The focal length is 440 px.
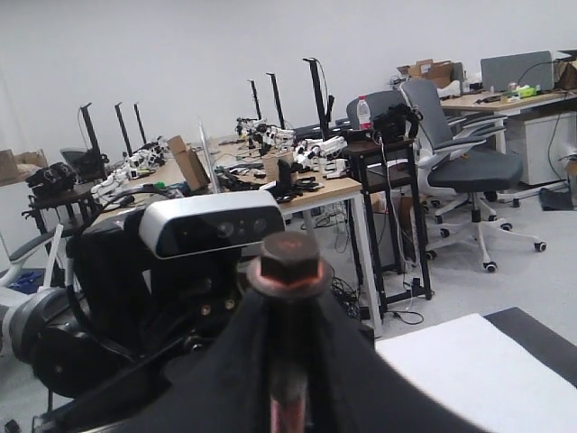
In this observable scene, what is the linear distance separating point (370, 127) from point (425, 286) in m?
0.842

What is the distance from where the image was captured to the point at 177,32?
12.532ft

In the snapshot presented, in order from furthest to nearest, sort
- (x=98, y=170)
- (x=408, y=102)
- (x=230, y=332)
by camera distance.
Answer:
1. (x=98, y=170)
2. (x=408, y=102)
3. (x=230, y=332)

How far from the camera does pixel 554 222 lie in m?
2.735

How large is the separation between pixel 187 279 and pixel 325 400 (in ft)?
0.548

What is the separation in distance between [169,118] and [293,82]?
1159 mm

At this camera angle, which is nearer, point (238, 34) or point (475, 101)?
point (475, 101)

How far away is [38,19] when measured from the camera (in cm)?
366.0

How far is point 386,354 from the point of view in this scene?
0.758 m

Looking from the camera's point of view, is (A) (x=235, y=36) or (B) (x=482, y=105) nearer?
(B) (x=482, y=105)

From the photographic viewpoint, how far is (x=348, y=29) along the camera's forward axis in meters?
4.024

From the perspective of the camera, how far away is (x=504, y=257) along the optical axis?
8.003 ft

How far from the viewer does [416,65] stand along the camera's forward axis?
13.500ft

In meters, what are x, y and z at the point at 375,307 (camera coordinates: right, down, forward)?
(0.390, 0.509, 2.026)

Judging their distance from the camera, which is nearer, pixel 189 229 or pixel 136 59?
pixel 189 229

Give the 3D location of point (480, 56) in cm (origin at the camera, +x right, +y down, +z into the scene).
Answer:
(174.9, -128.0, 410.6)

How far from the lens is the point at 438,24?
4.066 meters

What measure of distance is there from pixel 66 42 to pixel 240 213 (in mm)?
4123

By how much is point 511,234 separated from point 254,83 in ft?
8.070

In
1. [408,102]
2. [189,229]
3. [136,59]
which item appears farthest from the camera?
[136,59]

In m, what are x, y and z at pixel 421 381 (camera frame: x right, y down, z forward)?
(0.201, 0.284, 0.682)

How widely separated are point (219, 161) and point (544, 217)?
6.956 ft

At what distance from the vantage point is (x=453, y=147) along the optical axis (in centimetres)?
232.0
